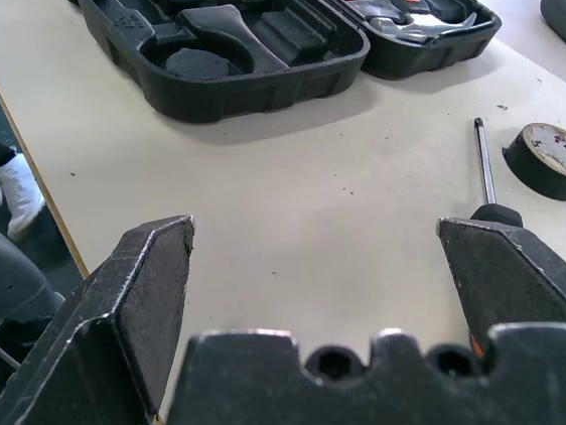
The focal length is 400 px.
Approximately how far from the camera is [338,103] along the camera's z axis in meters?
0.25

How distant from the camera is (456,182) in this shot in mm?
220

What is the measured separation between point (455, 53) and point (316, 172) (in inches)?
6.61

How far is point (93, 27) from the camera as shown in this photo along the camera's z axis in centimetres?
22.7

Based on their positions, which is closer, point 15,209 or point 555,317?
point 555,317

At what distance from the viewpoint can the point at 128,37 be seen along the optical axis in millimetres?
206

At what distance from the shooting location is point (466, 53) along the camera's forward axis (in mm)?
302

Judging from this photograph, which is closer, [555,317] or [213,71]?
[555,317]

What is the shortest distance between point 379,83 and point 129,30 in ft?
0.53

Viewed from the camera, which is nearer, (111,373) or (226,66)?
(111,373)

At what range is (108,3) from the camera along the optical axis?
227mm

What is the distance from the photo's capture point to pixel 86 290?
2.48 inches

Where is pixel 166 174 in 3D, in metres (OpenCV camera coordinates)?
(-0.054, -0.017, 0.185)

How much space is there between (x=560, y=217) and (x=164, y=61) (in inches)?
9.30

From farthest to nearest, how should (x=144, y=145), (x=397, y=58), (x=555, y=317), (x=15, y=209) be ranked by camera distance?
1. (x=15, y=209)
2. (x=397, y=58)
3. (x=144, y=145)
4. (x=555, y=317)

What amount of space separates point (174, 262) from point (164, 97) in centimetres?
13.6

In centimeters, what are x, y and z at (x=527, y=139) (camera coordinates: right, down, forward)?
(14.3, -4.3, 22.8)

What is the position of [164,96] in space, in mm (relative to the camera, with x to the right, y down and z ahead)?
(-59, -58, 198)

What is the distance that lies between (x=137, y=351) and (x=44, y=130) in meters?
0.16

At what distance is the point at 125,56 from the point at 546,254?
8.29 inches

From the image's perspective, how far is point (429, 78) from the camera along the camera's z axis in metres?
0.29

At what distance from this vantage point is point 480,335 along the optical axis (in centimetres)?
7.9

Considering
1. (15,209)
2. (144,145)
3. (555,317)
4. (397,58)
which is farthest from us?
(15,209)
